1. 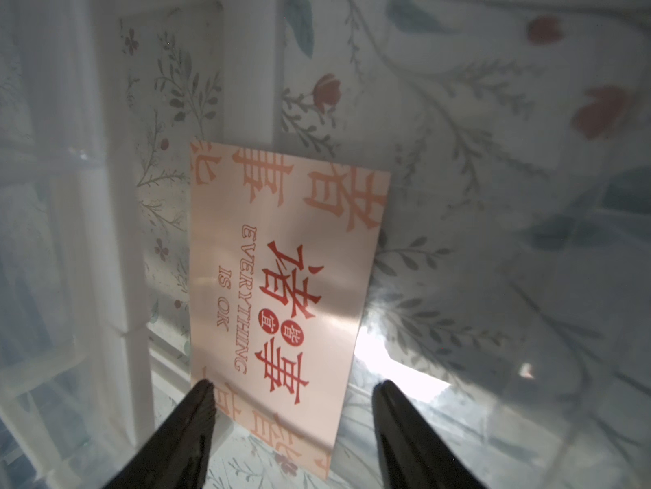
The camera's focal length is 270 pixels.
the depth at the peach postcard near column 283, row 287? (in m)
0.129
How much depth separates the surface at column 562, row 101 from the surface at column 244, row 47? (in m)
0.034
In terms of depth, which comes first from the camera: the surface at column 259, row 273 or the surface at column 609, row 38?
surface at column 609, row 38
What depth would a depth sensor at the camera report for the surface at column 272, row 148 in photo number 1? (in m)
0.119
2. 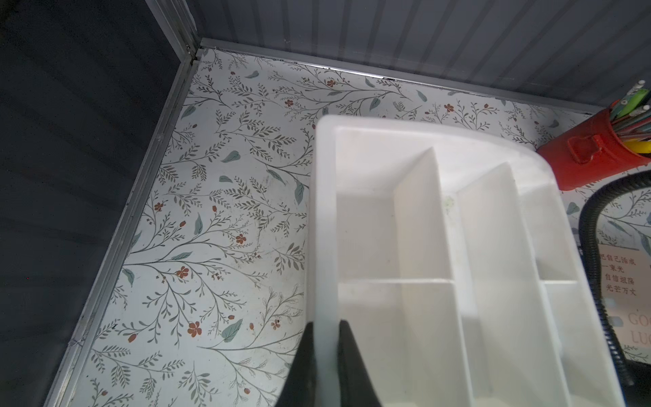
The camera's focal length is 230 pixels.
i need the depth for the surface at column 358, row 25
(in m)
0.426
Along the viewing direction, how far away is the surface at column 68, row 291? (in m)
0.318
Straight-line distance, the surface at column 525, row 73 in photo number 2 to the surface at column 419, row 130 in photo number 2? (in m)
0.518
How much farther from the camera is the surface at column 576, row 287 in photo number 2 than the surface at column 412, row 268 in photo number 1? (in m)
0.040
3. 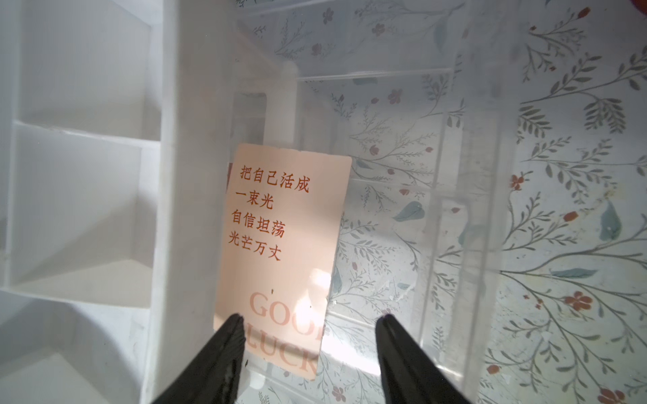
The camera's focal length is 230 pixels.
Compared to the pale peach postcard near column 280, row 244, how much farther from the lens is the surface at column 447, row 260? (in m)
0.085
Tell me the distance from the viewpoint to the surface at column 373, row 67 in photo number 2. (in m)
0.476
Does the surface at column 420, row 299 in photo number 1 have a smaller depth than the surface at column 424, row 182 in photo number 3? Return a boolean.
True
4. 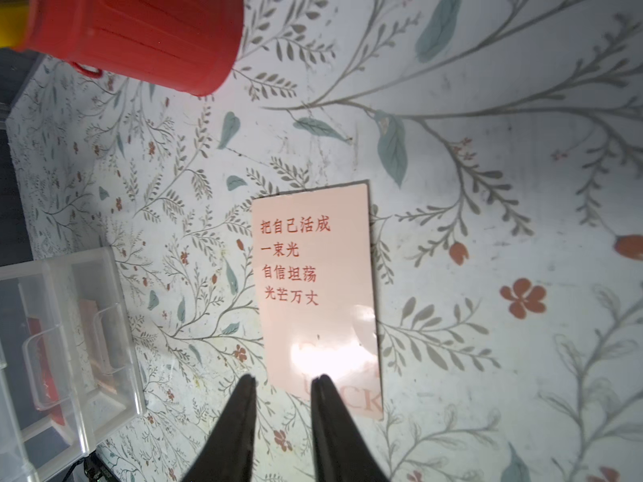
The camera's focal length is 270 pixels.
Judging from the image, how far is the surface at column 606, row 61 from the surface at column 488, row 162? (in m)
0.044
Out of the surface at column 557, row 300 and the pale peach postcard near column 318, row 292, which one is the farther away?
pale peach postcard near column 318, row 292
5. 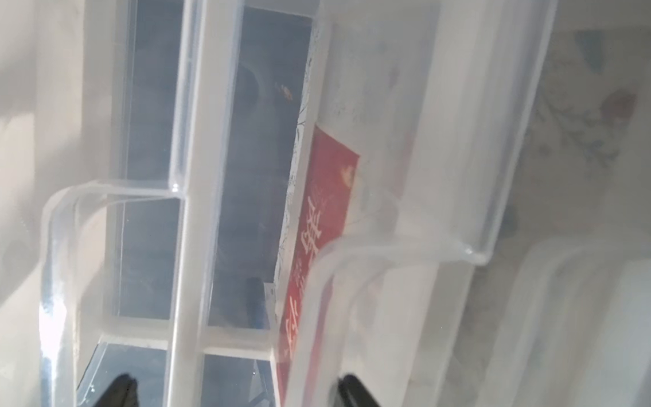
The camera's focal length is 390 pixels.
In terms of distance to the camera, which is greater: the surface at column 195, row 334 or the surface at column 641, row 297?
surface at column 641, row 297
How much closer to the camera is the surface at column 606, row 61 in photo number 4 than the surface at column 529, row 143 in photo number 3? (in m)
0.099
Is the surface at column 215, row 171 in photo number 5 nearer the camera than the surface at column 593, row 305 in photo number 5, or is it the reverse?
surface at column 215, row 171 in photo number 5
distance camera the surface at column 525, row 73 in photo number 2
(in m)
0.464
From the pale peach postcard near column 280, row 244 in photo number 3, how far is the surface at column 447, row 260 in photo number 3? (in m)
0.187
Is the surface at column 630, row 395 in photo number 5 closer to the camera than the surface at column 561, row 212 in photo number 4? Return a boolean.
False
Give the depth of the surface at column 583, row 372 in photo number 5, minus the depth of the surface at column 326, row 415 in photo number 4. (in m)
0.089
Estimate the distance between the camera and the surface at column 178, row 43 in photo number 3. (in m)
0.084
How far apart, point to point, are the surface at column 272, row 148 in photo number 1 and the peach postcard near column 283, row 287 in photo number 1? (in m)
0.059
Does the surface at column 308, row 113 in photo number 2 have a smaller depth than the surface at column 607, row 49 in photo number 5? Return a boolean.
False
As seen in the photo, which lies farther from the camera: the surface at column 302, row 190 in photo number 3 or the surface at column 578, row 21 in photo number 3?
surface at column 578, row 21 in photo number 3
